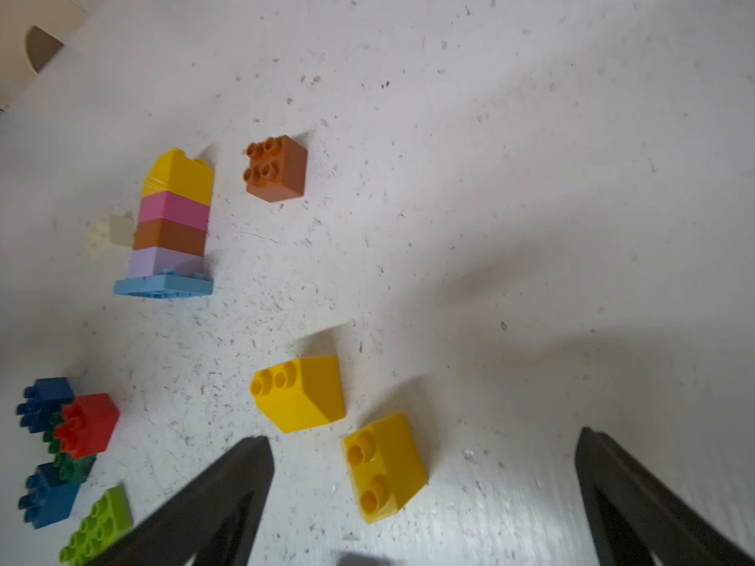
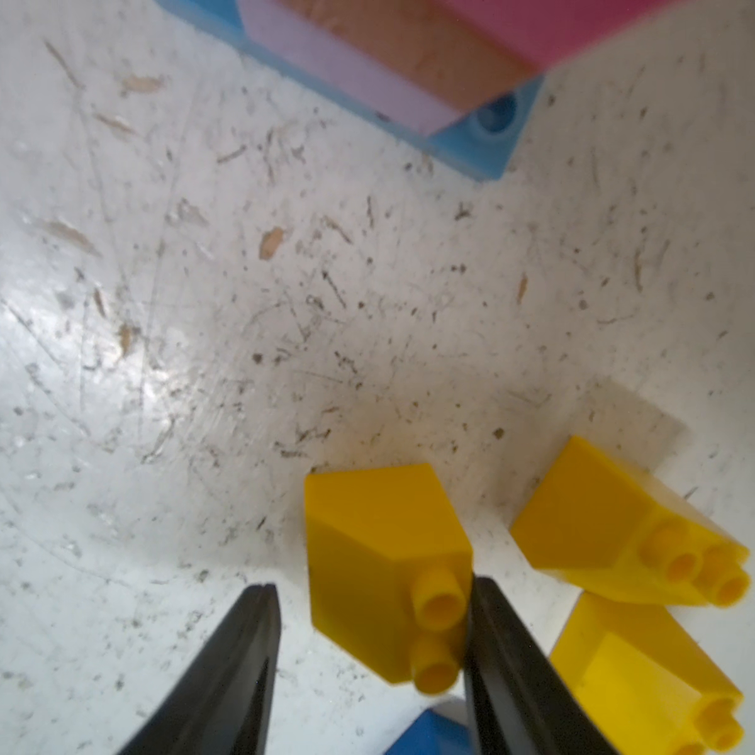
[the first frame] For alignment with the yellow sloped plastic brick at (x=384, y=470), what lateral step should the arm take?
0.014 metres to the left.
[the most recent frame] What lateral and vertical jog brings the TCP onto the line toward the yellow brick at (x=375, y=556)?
0.002 metres to the right, then 0.026 metres up.
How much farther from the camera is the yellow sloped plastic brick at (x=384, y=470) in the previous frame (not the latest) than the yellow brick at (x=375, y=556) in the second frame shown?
0.051 metres.
